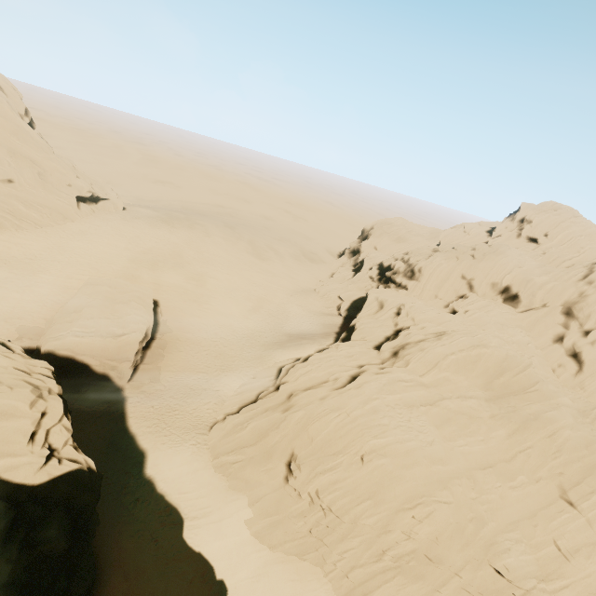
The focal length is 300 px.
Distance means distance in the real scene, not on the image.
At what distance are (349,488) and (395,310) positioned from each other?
22.7 meters

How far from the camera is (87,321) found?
86.4 feet

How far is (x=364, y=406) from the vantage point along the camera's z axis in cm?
2122

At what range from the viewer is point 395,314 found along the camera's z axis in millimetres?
36406

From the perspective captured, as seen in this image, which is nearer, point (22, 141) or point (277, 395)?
point (277, 395)

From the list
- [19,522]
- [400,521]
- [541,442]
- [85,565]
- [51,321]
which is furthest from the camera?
[51,321]

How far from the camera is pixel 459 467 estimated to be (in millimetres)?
20094

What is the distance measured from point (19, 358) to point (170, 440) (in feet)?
40.8

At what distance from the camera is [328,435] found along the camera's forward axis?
2084cm

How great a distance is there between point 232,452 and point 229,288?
2512 centimetres

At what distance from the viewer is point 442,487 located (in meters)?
18.8

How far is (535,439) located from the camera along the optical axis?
22.8m

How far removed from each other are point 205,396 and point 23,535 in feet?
54.3

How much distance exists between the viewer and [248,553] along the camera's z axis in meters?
19.8

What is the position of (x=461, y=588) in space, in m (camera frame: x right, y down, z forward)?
(10.96, 19.45, 19.98)

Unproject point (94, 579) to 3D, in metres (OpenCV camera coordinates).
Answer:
(-10.74, 14.87, 15.73)

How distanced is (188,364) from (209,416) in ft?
23.6

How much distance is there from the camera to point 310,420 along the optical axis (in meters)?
21.9

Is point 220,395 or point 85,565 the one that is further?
point 220,395

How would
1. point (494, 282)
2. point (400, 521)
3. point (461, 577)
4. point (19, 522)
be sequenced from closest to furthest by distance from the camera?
point (19, 522), point (400, 521), point (461, 577), point (494, 282)

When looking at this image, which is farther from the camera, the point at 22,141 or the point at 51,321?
the point at 22,141

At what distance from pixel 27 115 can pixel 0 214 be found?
19.5 metres

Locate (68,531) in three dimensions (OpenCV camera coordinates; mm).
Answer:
(-9876, 10036, 12820)
